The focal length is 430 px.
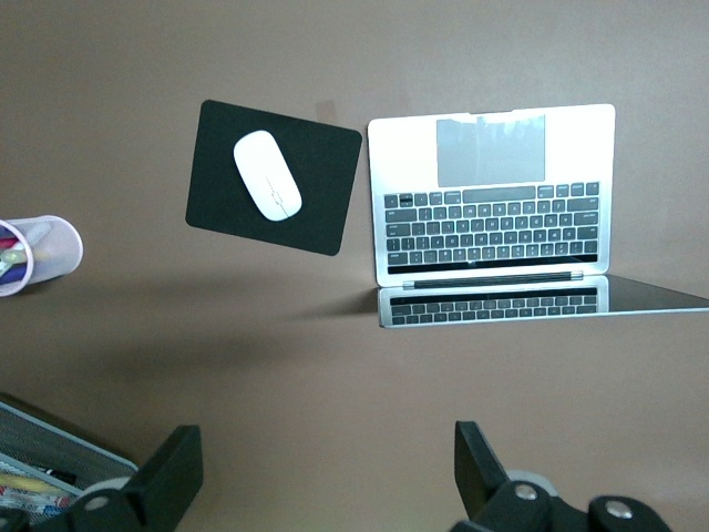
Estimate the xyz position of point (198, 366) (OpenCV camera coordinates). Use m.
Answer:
(-0.222, 0.133, 0.597)

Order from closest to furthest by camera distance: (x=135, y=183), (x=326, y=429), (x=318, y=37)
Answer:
(x=318, y=37) < (x=135, y=183) < (x=326, y=429)

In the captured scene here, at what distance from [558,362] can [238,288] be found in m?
0.45

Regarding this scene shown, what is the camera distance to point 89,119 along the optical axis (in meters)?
0.54

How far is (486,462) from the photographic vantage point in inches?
4.70

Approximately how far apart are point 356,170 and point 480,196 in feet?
0.53

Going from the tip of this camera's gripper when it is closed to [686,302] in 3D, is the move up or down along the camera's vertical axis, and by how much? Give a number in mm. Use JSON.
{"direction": "up", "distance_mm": 34}

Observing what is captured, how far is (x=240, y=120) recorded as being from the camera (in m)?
0.54

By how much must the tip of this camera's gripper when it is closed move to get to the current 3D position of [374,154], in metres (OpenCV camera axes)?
(0.032, -0.207, 0.372)

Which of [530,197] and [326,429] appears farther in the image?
[326,429]

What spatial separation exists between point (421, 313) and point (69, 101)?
51.1cm

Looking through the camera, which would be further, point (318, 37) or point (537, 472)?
point (537, 472)

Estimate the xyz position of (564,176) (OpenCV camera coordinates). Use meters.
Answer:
(0.260, -0.118, 0.537)

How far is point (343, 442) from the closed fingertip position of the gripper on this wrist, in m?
0.48

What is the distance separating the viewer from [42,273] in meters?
0.51

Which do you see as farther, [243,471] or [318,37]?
[243,471]

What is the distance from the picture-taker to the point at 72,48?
20.74 inches

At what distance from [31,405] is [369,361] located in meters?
0.49

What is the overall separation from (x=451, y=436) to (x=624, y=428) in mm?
243

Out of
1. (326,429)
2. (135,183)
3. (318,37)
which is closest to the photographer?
(318,37)

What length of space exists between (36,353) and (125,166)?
297mm

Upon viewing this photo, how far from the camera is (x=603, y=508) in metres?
0.10

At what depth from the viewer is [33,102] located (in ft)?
1.77

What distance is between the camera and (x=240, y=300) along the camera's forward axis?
579 mm

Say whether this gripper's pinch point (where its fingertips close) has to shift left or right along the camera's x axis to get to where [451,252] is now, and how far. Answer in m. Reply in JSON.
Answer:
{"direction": "right", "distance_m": 0.131}

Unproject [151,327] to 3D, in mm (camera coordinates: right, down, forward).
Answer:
(-285, 78, 589)

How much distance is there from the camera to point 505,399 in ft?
1.95
